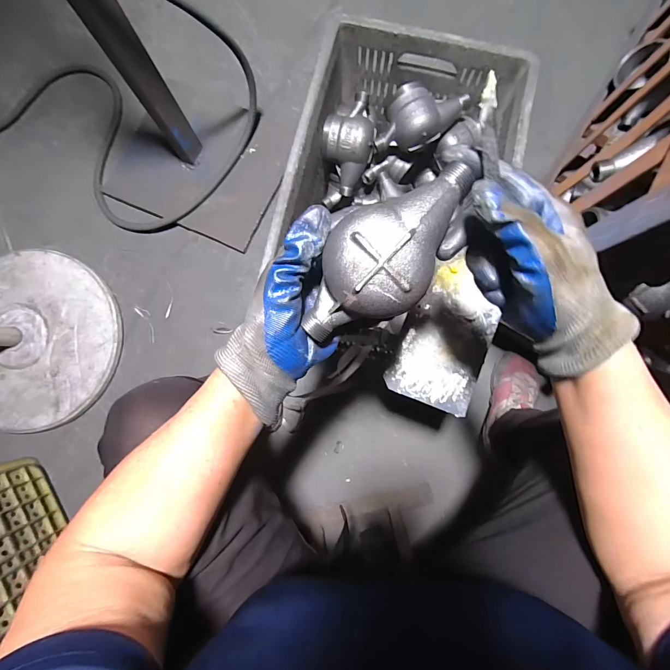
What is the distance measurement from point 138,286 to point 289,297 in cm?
65.9

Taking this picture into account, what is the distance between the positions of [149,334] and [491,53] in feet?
2.615

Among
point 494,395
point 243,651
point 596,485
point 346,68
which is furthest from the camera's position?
point 494,395

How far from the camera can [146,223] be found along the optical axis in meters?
0.777

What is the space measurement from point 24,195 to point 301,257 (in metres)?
0.953

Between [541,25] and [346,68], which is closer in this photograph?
[346,68]

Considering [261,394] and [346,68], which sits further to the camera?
[346,68]

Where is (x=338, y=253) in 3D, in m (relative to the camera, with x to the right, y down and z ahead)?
(0.002, -0.056, 0.242)

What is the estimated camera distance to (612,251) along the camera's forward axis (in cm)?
31.8

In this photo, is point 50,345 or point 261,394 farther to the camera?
point 50,345

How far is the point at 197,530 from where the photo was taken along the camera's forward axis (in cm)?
26.7

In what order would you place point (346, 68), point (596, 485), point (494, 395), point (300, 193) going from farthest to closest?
1. point (494, 395)
2. point (346, 68)
3. point (300, 193)
4. point (596, 485)

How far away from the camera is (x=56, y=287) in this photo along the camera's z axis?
0.753m

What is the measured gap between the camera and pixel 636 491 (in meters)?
0.238

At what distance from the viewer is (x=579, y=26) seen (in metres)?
0.781

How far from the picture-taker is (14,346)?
28.22 inches

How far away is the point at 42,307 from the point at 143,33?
0.664m

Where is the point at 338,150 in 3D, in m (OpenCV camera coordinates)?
(0.005, -0.318, 0.607)

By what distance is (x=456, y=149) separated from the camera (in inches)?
10.39

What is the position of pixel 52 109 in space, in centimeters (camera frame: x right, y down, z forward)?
(-64.7, -51.6, 80.8)

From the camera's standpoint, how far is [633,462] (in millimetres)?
235

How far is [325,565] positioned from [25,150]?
1082mm

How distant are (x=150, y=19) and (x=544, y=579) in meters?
1.271
